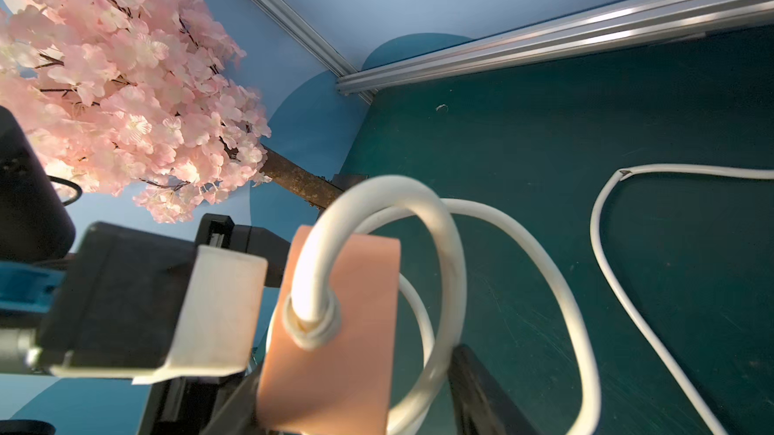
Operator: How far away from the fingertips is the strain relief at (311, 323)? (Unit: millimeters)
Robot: 36
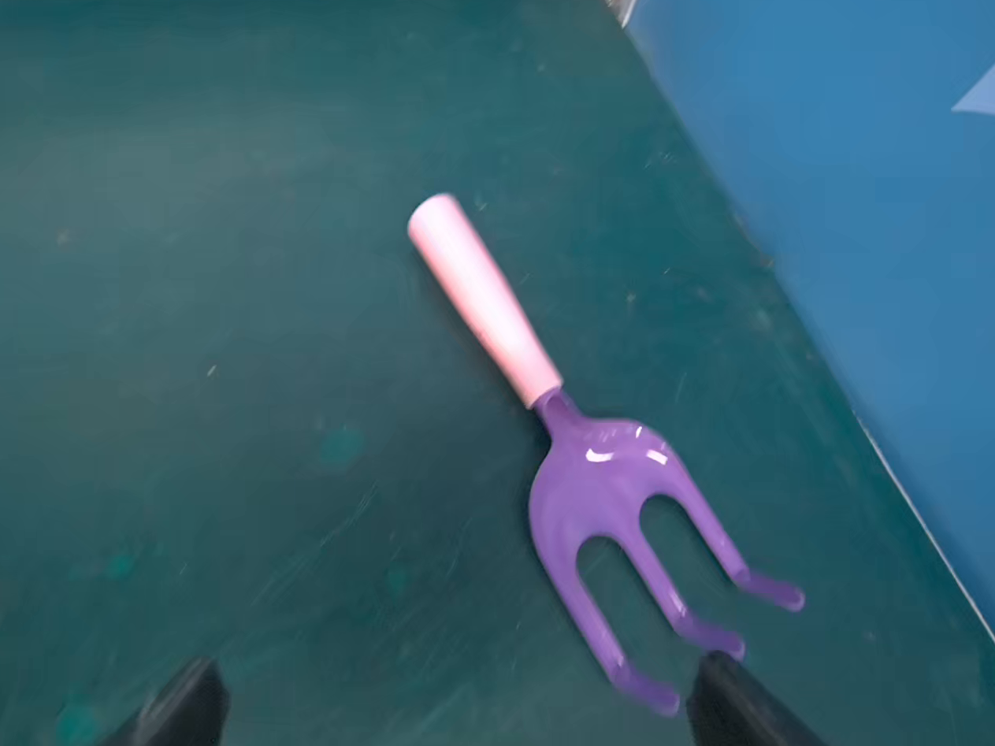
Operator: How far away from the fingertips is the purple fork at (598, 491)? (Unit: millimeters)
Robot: 139
